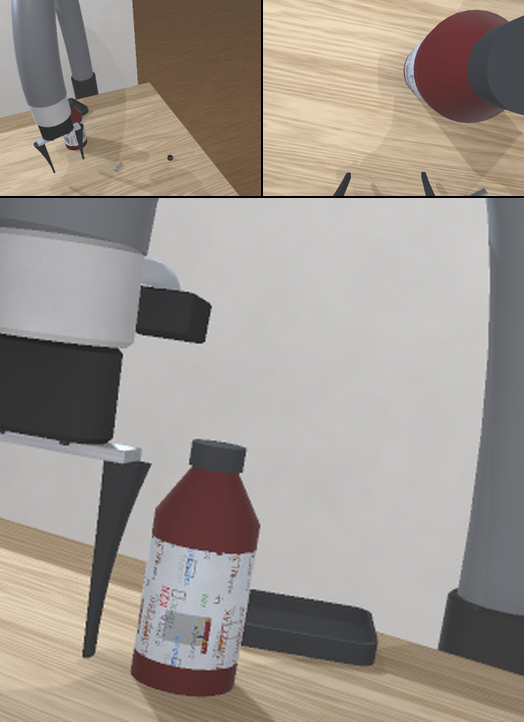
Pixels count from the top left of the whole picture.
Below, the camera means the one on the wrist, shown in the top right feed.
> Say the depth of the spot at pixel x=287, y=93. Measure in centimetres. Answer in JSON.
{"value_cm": 18.3}
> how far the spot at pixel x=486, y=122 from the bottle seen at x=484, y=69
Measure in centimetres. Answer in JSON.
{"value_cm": 16.2}
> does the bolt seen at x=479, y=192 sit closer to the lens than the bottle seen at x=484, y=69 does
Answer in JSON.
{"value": false}
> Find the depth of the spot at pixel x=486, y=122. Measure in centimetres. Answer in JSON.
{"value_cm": 19.1}
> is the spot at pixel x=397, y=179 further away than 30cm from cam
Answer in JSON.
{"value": false}
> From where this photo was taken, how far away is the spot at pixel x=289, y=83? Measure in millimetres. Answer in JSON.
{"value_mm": 181}
